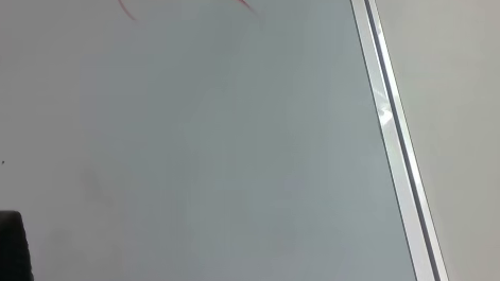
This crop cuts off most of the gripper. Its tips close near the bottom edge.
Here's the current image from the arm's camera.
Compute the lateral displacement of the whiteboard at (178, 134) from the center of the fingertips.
0.074 m left
